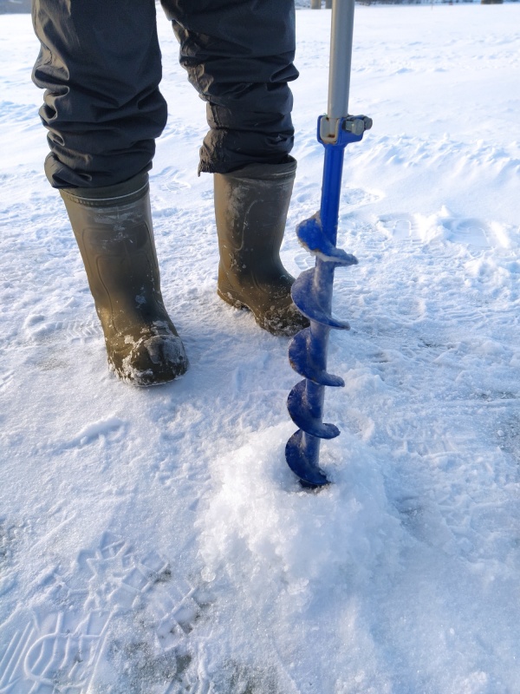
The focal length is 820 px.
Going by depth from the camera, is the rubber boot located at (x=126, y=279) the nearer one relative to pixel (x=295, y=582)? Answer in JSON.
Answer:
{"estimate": false}
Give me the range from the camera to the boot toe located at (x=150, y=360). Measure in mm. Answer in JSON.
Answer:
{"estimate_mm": 1368}
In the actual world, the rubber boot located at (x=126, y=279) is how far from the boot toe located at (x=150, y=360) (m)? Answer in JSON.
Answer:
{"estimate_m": 0.160}
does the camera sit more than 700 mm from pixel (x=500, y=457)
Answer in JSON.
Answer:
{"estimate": true}
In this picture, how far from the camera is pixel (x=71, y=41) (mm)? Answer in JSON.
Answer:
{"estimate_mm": 1207}
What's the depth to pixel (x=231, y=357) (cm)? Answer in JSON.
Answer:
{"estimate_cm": 146.2}
